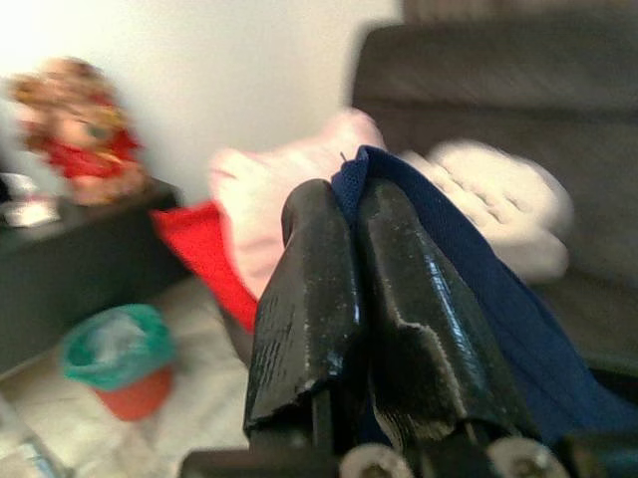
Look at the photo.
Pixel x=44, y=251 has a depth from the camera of 88.3 centimetres.
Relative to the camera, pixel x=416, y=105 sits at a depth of 83.5 centimetres.
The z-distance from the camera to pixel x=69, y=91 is 111.7 centimetres.
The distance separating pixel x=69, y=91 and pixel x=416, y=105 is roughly 95.0 centimetres.
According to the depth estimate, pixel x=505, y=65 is 80.6 centimetres from the camera.
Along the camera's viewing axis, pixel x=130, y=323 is 103.5 centimetres out.
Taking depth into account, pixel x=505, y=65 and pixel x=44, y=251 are 105.3 centimetres apart.
